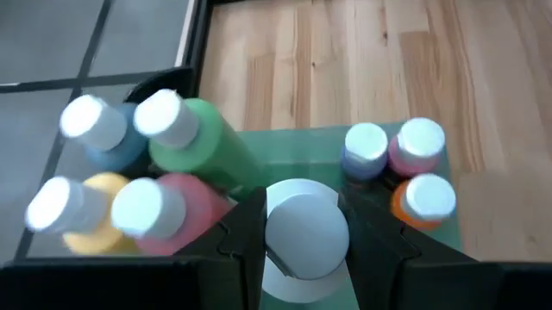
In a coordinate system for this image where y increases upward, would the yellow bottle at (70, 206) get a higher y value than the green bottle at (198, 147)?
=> No
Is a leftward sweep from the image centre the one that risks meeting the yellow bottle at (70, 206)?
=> Yes
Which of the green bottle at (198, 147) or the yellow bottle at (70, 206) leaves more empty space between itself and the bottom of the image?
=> The green bottle
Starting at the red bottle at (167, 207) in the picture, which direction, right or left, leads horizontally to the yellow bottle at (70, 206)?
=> Left
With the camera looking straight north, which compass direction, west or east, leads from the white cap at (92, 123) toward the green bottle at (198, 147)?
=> East
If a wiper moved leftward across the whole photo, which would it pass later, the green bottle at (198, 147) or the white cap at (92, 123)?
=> The white cap
